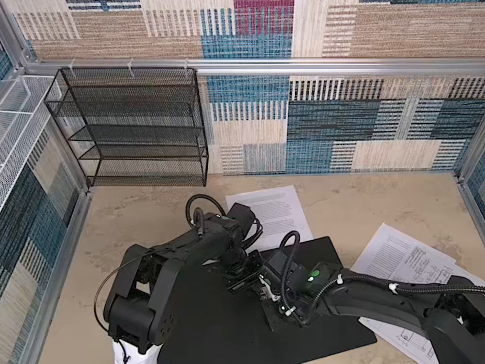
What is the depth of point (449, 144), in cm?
119.6
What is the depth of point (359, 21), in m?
0.90
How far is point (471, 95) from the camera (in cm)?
106.7
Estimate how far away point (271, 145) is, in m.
1.19
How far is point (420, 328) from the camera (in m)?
0.52
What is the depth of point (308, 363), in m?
0.88
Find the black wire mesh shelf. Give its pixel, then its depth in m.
(124, 127), 1.126 m
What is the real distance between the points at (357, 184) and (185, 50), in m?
0.62
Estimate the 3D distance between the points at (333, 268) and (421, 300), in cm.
16.9
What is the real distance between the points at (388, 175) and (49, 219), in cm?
100.3
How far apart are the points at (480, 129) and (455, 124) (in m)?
0.06
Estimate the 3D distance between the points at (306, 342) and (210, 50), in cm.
72.3
